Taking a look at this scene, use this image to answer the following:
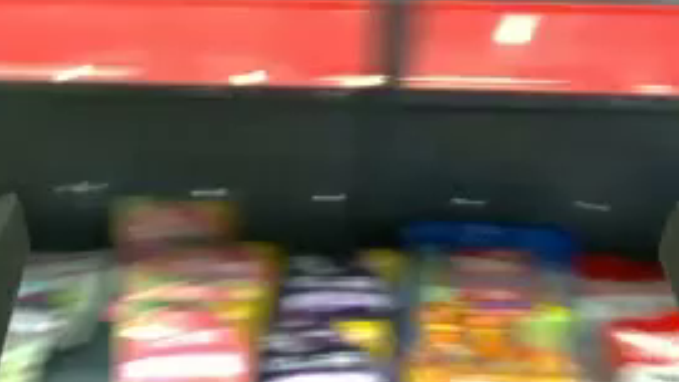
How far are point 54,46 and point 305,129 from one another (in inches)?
15.91

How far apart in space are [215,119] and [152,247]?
163 mm

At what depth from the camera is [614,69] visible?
39.0cm

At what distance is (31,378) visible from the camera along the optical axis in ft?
2.366

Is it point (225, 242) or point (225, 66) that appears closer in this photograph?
point (225, 66)

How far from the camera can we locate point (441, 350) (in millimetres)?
713

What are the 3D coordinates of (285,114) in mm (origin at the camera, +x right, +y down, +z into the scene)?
(-50, -69, 771)

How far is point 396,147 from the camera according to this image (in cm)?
80.2

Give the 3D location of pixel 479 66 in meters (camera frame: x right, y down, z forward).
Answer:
(0.064, -0.056, 0.390)

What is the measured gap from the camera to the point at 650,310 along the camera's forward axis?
30.13 inches

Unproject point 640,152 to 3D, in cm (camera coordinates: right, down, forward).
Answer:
(28.7, -3.4, 81.0)

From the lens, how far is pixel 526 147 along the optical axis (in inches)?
31.70

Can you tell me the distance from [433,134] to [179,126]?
241 mm

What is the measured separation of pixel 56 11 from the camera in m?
0.395

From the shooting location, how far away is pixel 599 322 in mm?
760

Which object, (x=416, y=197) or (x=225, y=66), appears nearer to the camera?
(x=225, y=66)

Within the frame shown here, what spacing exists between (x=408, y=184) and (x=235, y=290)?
202 millimetres

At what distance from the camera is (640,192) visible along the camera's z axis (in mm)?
839

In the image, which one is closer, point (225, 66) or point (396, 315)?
point (225, 66)

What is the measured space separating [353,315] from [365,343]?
3.5cm

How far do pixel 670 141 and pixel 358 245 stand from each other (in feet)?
1.040
